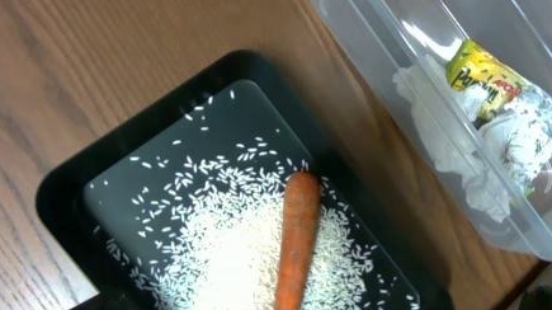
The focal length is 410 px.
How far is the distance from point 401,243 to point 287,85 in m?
0.159

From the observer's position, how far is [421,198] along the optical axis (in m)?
0.353

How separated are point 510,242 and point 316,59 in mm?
225

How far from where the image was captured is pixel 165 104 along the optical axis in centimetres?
30.9

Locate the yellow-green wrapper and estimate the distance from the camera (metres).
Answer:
(492, 71), 0.334 metres

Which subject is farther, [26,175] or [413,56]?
[26,175]

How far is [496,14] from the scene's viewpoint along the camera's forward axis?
1.100 ft

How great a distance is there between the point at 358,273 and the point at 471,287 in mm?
109

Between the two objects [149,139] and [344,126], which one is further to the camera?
[344,126]

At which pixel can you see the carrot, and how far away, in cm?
[292, 253], 30.9 cm

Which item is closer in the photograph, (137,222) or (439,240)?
(137,222)

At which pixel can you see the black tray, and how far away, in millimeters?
[67, 189], 307 millimeters

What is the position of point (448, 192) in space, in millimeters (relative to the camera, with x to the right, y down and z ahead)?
(156, 34, 356)

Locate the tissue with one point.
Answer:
(454, 145)

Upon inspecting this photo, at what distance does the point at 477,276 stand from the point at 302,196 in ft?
0.603

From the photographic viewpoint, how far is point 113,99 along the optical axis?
331 mm

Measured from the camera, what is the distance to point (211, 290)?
31.8cm

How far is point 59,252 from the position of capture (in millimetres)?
312

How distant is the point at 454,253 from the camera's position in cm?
35.0

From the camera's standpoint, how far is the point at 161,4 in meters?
0.347

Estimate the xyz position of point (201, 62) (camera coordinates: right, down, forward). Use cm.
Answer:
(-5.9, -7.4, 34.4)
